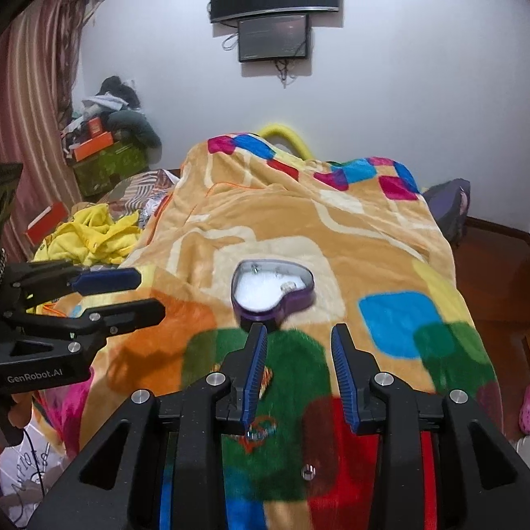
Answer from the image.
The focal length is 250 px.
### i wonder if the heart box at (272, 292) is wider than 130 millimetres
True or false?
False

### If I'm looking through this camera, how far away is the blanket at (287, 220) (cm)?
41.3 centimetres

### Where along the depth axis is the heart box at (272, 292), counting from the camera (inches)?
11.3 inches

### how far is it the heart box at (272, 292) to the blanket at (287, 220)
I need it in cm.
16.5 centimetres

